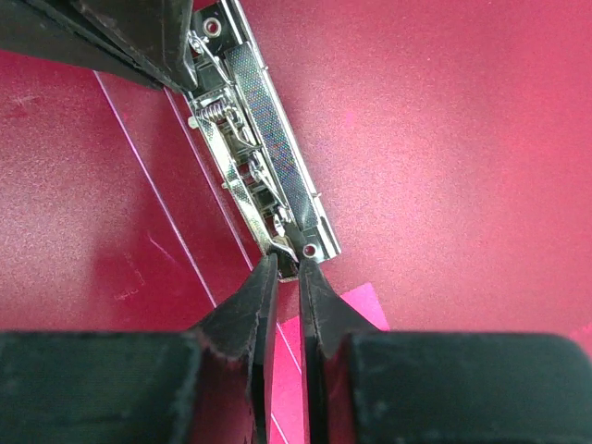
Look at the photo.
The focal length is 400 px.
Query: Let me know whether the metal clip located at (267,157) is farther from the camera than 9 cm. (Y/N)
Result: Y
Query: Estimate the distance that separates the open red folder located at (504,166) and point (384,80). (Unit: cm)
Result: Just about 6 cm.
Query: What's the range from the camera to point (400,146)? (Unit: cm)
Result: 16 cm, roughly.
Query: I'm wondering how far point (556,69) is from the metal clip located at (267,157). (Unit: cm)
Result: Around 13 cm, point to point.
